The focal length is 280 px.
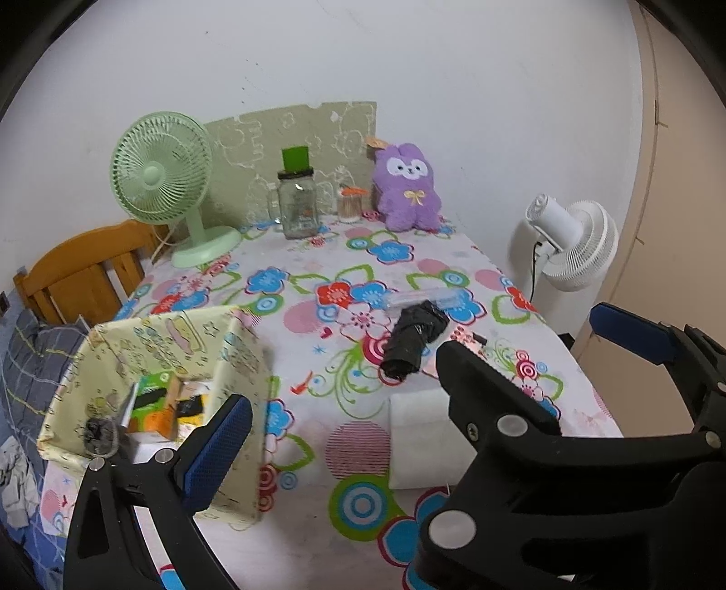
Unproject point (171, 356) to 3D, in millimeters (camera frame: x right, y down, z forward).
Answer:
(-194, 39, 228)

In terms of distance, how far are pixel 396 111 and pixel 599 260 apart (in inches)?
24.20

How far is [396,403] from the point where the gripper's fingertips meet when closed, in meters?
0.12

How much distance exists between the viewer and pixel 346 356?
11.98 inches

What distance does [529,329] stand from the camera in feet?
1.08

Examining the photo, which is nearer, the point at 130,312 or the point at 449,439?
the point at 449,439

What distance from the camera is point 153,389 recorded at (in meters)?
0.21

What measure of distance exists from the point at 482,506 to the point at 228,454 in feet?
0.28

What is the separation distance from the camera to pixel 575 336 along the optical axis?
119.9 centimetres

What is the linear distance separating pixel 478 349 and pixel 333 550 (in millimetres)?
248

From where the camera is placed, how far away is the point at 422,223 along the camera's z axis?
1.831ft

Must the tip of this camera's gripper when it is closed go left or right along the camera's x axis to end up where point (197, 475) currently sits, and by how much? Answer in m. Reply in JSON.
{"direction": "left", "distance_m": 0.051}

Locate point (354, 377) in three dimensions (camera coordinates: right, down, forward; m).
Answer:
(-0.012, 0.062, 0.281)

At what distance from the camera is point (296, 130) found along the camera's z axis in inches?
20.56

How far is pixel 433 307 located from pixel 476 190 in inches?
21.38

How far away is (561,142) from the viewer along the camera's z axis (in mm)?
585

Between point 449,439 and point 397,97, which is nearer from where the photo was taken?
point 449,439

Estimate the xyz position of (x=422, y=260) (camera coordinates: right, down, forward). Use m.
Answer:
(0.096, -0.097, 0.464)

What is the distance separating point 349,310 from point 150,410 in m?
0.27

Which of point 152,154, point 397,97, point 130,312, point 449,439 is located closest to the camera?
point 449,439

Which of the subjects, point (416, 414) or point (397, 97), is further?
point (397, 97)

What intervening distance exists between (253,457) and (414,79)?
75.2cm

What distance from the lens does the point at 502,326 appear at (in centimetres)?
33.6

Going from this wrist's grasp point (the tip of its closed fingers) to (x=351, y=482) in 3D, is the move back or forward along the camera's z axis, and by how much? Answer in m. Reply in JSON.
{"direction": "forward", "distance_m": 0.067}

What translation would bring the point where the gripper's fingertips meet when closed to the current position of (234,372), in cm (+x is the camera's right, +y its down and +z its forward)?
(-9.2, 0.4, 4.7)

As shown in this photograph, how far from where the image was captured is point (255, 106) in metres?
0.46

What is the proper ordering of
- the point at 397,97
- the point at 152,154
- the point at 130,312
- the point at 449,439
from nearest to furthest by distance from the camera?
the point at 449,439
the point at 152,154
the point at 130,312
the point at 397,97
